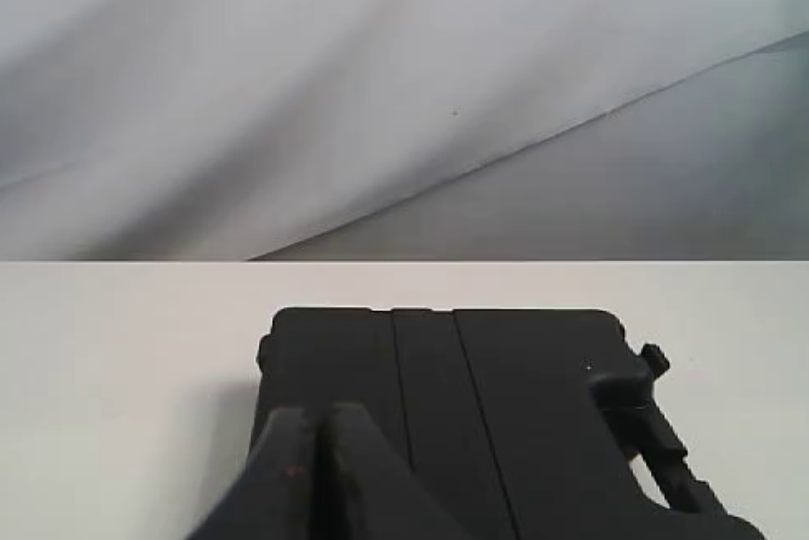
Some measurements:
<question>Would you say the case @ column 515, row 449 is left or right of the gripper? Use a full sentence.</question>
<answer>To bring the tool in line with the case @ column 515, row 449, nudge it right.</answer>
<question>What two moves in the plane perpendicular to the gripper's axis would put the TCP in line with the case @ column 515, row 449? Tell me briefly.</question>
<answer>It's 0.088m right and 0.123m down in the gripper's frame.</answer>
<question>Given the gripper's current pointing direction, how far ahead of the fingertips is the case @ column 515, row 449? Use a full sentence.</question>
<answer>Only counting the approach direction, the case @ column 515, row 449 is forward of the fingertip plane by 0.208m.</answer>
